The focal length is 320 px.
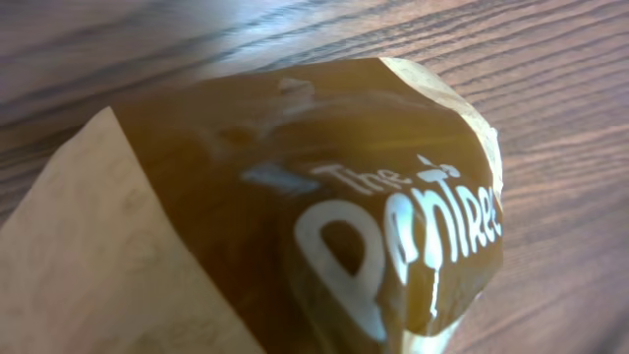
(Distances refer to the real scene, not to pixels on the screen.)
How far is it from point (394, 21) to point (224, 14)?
0.084 m

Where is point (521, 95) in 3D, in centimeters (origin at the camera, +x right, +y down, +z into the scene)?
(13.3, -5.3, 20.4)

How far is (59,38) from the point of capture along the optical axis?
123mm

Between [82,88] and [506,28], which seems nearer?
[82,88]

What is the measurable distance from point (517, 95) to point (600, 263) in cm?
22.7

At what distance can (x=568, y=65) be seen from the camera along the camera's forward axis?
0.208m

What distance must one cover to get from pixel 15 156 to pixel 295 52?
0.128 meters

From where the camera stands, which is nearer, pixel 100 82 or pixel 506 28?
pixel 100 82

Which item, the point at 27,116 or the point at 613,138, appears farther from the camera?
the point at 613,138

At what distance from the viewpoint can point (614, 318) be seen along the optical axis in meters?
0.359

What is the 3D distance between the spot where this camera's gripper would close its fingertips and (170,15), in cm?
12.3

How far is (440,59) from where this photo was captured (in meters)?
0.177

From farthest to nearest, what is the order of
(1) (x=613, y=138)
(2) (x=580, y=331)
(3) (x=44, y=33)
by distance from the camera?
1. (2) (x=580, y=331)
2. (1) (x=613, y=138)
3. (3) (x=44, y=33)

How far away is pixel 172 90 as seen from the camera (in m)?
0.142

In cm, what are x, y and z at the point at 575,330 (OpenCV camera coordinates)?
(28.0, 16.5, 34.1)

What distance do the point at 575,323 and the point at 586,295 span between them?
0.036 metres

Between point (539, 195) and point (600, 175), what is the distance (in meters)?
0.066

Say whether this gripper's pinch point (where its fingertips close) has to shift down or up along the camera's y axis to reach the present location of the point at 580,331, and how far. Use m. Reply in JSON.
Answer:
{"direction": "down", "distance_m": 0.134}

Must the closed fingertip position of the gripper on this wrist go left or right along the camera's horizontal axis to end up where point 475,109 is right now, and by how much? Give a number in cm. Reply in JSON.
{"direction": "right", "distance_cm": 9.9}

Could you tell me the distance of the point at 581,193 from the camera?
260 mm

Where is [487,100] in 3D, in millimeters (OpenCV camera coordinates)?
(107, -48, 198)

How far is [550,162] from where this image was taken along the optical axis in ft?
0.772

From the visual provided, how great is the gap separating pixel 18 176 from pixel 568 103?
319mm

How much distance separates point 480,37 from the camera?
18.0cm

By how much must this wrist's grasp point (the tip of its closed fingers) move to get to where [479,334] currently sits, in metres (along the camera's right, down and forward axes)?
(0.150, 0.109, 0.192)

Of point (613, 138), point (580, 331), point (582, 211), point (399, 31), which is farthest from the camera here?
point (580, 331)

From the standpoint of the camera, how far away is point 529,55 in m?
0.195
